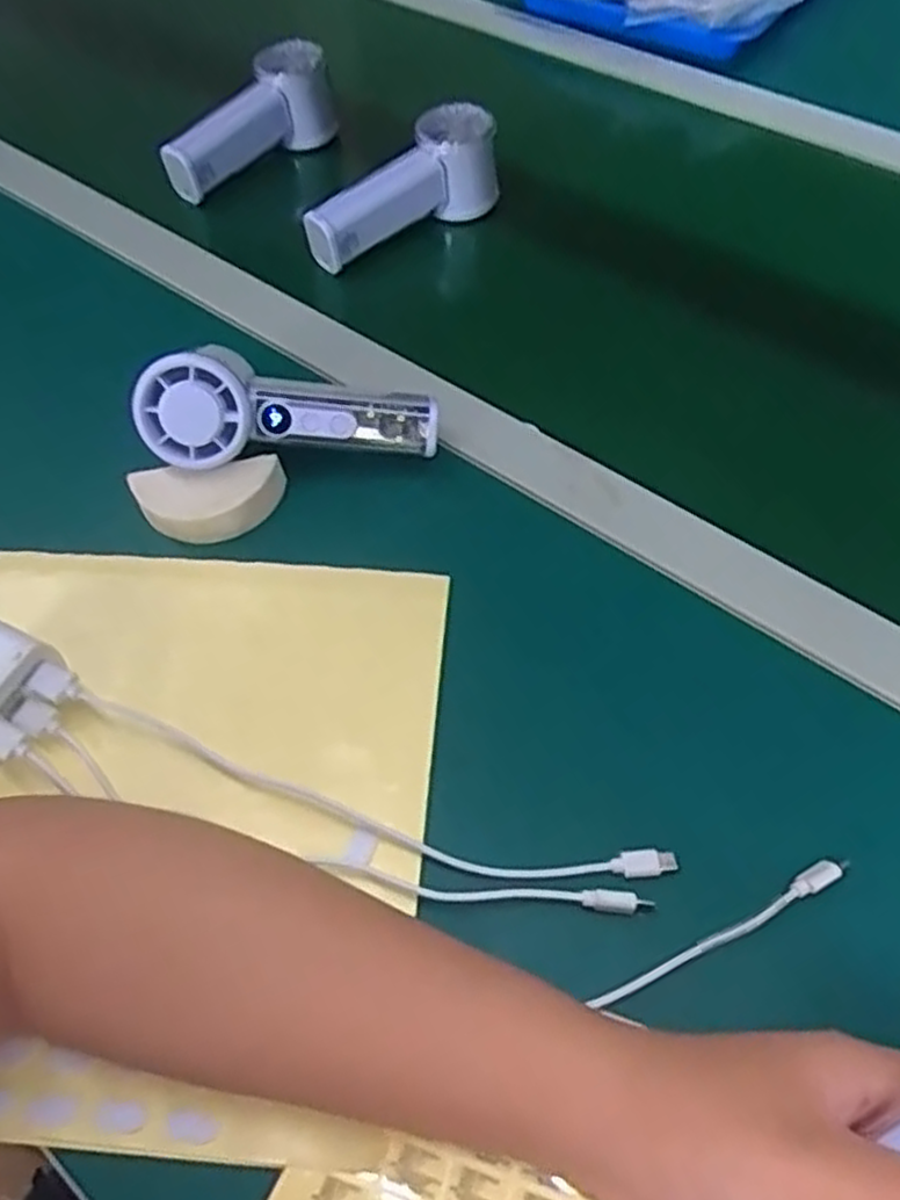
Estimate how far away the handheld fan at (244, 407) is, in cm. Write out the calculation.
Edges: (132, 418), (434, 401)
True size ≈ 16.5 cm
Size in pixels = √((434 - 132)² + (418 - 401)²) = 302 px
Focal length ≈ 840 px
Depth = focal length × true size / size in pixels = 840 × 16.5 / 302 = 45.9 cm
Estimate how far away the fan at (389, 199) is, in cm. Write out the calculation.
Edges: (303, 224), (494, 149)
True size ≈ 14.3 cm
Size in pixels = √((494 - 303)² + (224 - 149)²) = 205 px
Depth = focal length × true size / size in pixels = 840 × 14.3 / 205 = 58.6 cm
